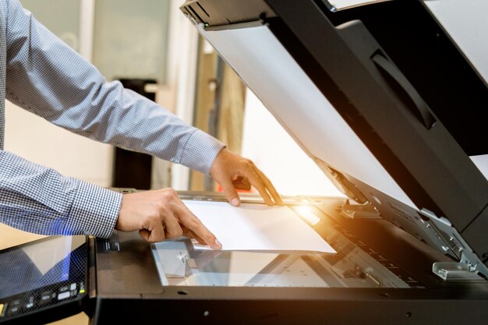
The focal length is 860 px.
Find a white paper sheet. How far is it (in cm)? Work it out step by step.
Location: (258, 227)
Edge pixels: (185, 203), (334, 250)
Span in pixels = √((334 − 185)² + (250 − 203)²) = 156 px
Real span ≈ 24.5 cm
Distance from the camera = focal length × real span / span in pixels = 860 × 24.5 / 156 = 135.1 cm
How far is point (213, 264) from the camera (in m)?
1.165
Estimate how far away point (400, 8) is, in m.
1.106
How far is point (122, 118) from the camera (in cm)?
159.9
